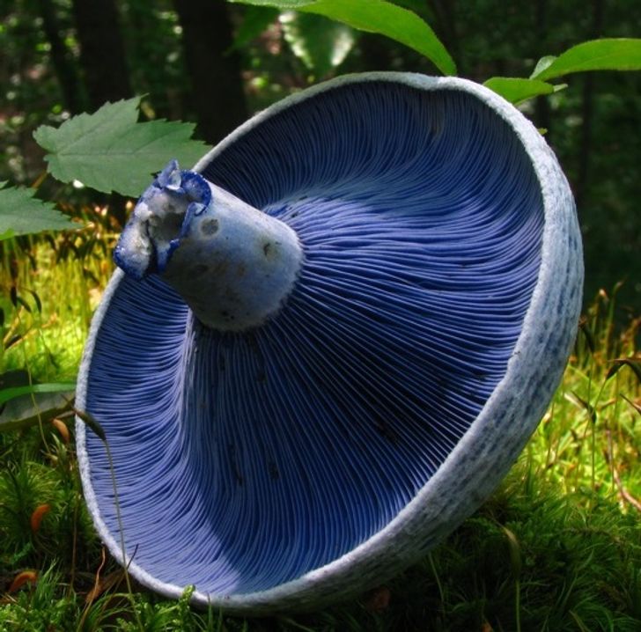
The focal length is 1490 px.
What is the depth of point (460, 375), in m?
0.257
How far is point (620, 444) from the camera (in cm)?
36.7
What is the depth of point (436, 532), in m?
0.245
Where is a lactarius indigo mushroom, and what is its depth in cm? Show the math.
Pixel: (328, 341)
Edges: (139, 579), (509, 108)
Apparent size = sqrt((509 - 139)**2 + (579 - 108)**2) = 599 px
Physical size ~ 10.9 cm
Distance from the camera = focal length * physical size / apparent size = 1490 * 10.9 / 599 = 27.1 cm
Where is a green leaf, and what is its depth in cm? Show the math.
Pixel: (116, 148)
Edges: (44, 148), (204, 144)
Apparent size = sqrt((204 - 44)**2 + (148 - 144)**2) = 160 px
Physical size ~ 3.5 cm
Distance from the camera = focal length * physical size / apparent size = 1490 * 3.5 / 160 = 32.6 cm
